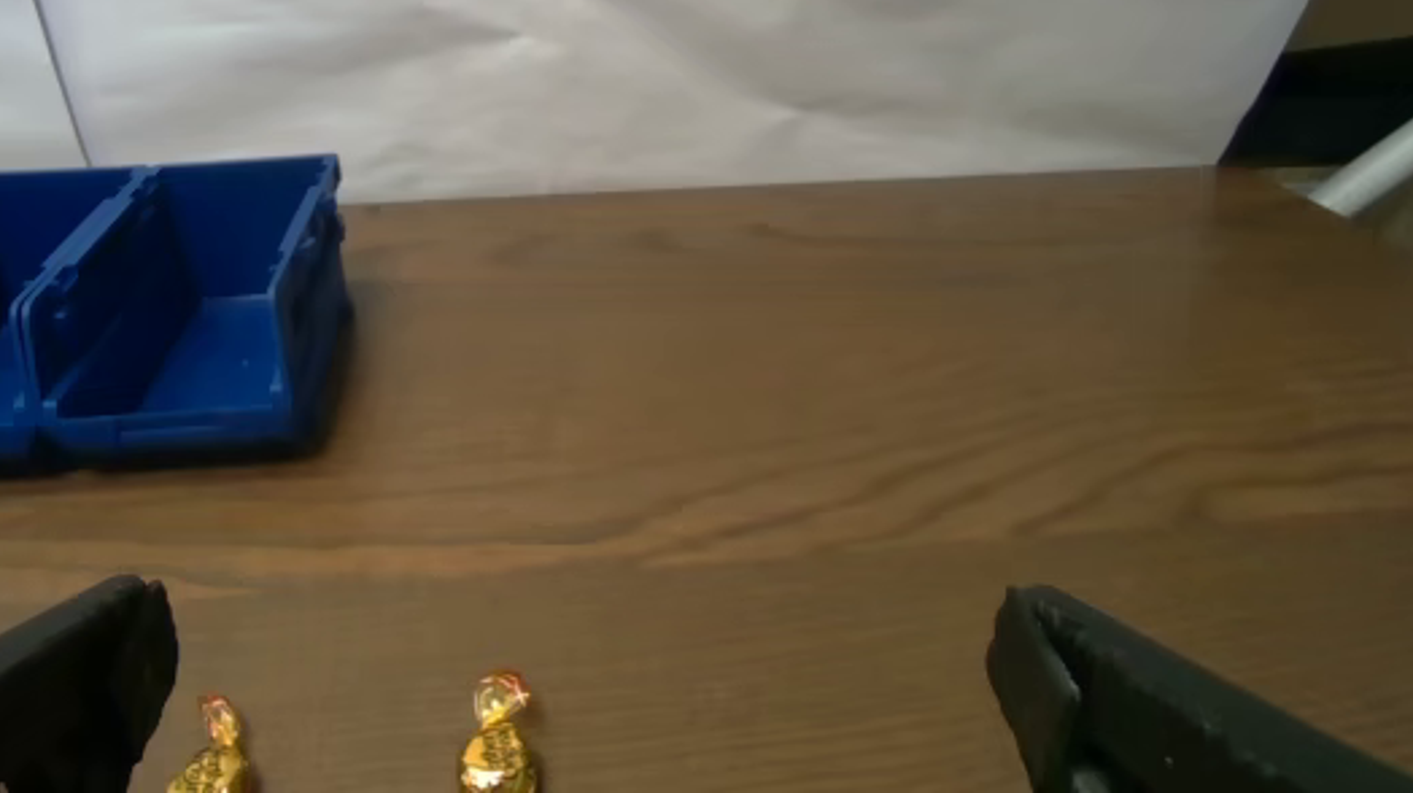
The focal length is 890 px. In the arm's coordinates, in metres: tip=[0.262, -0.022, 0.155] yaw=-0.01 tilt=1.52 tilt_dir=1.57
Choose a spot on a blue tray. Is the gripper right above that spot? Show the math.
Blue tray: pixel (184, 308)
Going straight down, the gripper lands: below the image
Gap right in the image ≈ -0.231 m
Gap up in the image ≈ 0.334 m
Image right, in the arm's axes = (cos(yaw), sin(yaw)) = (cos(-0.01), sin(-0.01)) = (1.000, -0.010)
Image up, in the arm's axes = (-sin(yaw), cos(yaw)) = (0.010, 1.000)
Move = gap right × image right + gap up × image up = -0.231 × (1.000, -0.010) + 0.334 × (0.010, 1.000) = (-0.228, 0.336) m
Goal = tip + move = (0.262, -0.022) + (-0.228, 0.336) = (0.034, 0.314) m
Distance to move = √((-0.228)² + 0.336²) = 0.406 m
Lined up (within 0.02 m)? 0.406 ≥ 0.02, so no
